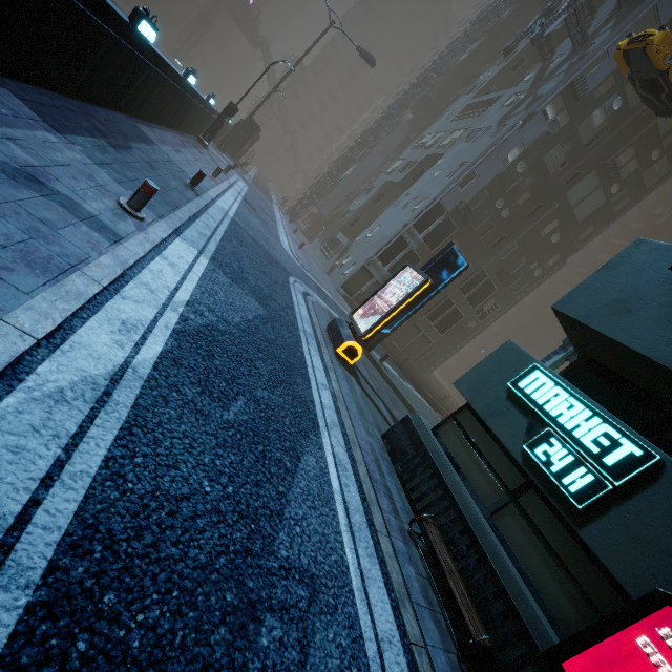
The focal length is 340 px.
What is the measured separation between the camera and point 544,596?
450 centimetres

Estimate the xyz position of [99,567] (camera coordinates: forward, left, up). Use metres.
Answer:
(1.95, 1.37, -1.34)

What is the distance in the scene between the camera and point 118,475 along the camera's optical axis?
2408 millimetres

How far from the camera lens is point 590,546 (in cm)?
423

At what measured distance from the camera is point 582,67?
1853 cm

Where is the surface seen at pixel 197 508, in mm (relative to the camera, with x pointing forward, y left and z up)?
(2727, 1120, -1402)

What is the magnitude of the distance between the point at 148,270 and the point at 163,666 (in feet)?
14.6

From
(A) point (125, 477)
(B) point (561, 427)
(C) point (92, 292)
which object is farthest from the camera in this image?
(B) point (561, 427)

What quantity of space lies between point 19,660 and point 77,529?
0.60 m

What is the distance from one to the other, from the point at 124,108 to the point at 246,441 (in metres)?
11.3

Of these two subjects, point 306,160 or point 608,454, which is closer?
point 608,454

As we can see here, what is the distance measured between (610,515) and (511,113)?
78.0 feet

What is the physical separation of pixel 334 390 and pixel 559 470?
428 centimetres

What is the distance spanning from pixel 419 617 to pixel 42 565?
398cm

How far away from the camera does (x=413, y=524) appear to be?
570 cm

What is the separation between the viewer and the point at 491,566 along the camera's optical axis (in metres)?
4.75

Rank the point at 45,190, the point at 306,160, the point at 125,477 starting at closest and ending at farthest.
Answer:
the point at 125,477 → the point at 45,190 → the point at 306,160

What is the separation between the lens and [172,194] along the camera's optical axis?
8312 millimetres

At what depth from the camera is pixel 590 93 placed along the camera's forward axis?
19.6 m

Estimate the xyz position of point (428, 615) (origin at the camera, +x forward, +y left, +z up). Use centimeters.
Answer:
(416, -115, -346)

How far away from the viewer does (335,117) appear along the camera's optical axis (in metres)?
76.2

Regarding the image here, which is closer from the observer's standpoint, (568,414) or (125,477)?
(125,477)

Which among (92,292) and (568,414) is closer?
(92,292)
